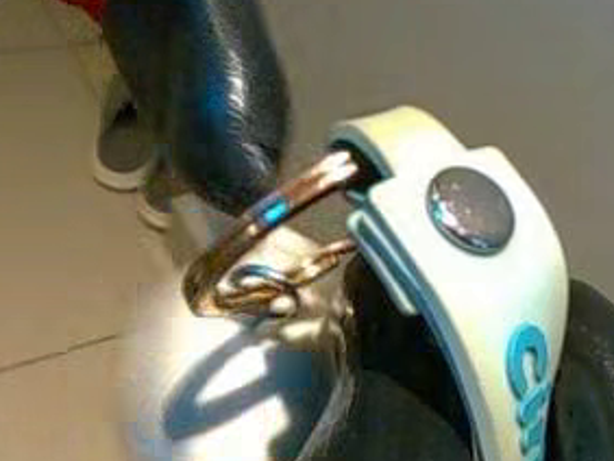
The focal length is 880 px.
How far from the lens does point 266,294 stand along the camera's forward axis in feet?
0.315

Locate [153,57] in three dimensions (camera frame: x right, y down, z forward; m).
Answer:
(-0.023, -0.026, 0.134)

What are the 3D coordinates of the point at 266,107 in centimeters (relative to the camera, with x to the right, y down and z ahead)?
(-0.5, -1.6, 11.8)

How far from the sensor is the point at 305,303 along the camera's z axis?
99 millimetres

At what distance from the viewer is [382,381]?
0.224ft

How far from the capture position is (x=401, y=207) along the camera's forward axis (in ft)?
0.231

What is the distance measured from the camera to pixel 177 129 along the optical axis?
12.2 cm

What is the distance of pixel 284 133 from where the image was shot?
0.390ft

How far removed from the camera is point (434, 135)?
0.264ft

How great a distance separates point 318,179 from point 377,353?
0.018 metres

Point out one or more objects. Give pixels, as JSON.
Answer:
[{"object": "copper-coloured split ring", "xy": [253, 251]}]

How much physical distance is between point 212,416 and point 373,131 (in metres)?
0.046

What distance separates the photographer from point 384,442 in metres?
0.063

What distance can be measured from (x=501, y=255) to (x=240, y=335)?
0.163 feet
